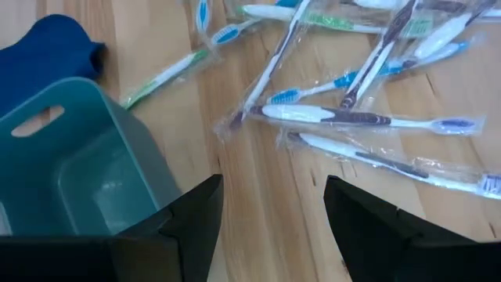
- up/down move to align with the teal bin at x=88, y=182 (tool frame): Down by 3.0 inches
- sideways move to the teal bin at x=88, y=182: Left by 7.1 inches
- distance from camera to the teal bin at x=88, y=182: 10.3 inches
